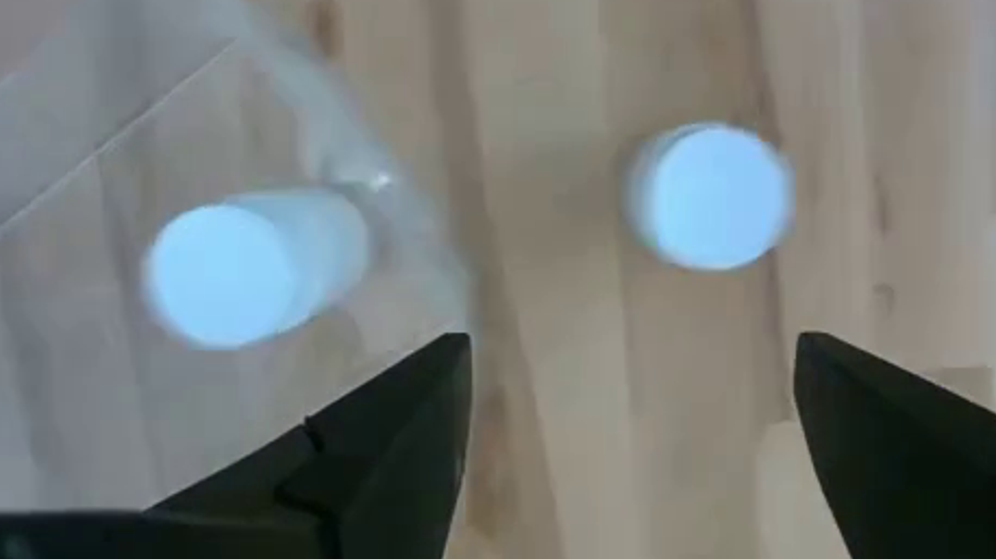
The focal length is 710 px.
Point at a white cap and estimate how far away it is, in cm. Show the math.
Location: (710, 192)
Edges: (629, 195), (792, 195)
Size in the image = 792 - 629 = 163 px
Real size: about 4.3 cm
Depth = focal length * real size / size in the image = 710 * 4.3 / 163 = 18.7 cm
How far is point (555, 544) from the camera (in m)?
0.266
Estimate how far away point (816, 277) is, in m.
0.253
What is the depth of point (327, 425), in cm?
7.4
